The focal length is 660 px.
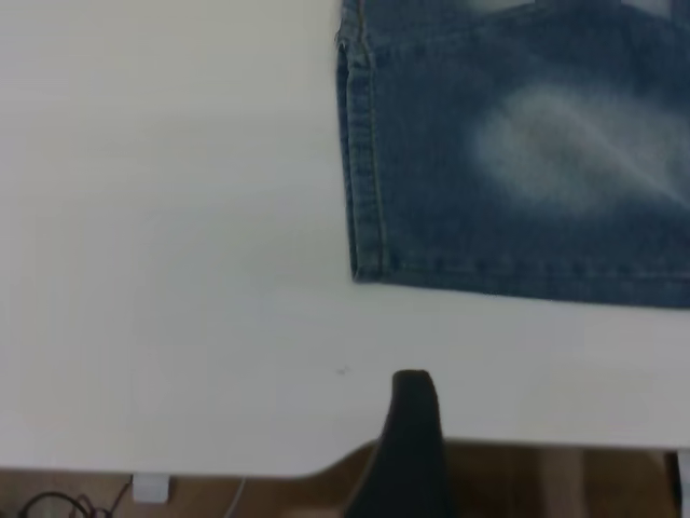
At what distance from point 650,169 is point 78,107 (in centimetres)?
39.5

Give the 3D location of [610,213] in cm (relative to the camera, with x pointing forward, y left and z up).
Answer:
(43.5, -16.9, 3.5)

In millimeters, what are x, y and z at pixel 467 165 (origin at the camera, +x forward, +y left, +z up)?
(444, -77, 67)

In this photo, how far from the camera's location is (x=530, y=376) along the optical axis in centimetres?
39.6

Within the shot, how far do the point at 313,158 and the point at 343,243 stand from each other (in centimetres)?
6.8

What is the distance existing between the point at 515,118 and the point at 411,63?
0.273 ft

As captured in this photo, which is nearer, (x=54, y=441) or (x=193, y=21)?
(x=54, y=441)

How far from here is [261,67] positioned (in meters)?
0.485

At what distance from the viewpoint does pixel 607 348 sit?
1.328ft

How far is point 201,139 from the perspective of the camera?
45.8 cm

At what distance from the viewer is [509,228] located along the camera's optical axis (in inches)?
16.89

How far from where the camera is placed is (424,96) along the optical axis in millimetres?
461

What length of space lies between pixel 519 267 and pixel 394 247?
0.263 feet

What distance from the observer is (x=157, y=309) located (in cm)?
40.7

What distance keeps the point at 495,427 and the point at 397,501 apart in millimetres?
315

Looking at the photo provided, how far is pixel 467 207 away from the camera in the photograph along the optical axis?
17.05 inches

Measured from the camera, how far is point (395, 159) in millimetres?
445

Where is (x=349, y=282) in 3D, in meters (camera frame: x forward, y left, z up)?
(0.418, 0.002, -0.010)

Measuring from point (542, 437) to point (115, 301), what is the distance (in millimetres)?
267

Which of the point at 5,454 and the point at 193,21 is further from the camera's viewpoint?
the point at 193,21
